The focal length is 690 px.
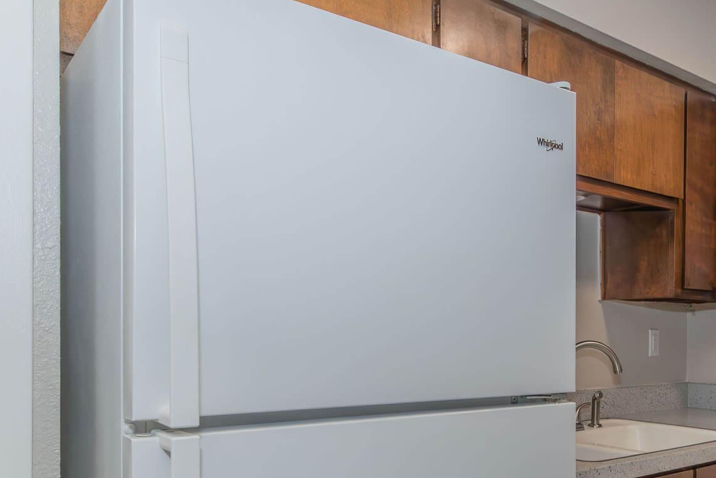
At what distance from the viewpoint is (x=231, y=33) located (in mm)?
981

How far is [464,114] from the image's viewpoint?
1.17m

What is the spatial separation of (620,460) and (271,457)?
1027 millimetres

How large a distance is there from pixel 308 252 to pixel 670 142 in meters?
1.74

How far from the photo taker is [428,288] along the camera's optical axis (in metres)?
1.09

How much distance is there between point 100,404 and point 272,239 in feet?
1.19

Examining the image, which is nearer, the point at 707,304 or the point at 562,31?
the point at 562,31

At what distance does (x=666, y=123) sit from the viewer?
2272mm

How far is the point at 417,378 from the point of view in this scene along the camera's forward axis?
1.06 metres

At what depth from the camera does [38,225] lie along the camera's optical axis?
113 cm

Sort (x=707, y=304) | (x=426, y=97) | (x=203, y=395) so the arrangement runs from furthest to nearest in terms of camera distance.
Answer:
(x=707, y=304) → (x=426, y=97) → (x=203, y=395)

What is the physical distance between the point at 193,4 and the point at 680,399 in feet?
8.14

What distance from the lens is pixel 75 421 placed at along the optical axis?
123 cm

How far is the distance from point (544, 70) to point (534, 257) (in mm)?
893

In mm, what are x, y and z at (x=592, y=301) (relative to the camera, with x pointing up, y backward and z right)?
(-225, -2413, 859)

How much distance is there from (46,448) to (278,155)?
1.83ft

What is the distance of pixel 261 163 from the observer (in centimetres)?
97

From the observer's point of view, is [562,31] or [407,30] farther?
[562,31]

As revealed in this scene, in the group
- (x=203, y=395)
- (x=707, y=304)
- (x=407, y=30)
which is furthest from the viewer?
(x=707, y=304)

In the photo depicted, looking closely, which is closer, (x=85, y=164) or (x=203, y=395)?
(x=203, y=395)

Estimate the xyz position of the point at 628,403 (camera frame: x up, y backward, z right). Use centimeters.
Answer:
(-62, -243, 103)

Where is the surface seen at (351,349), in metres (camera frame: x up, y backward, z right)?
(-0.16, -1.00, -0.01)

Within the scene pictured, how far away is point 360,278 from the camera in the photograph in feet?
3.36
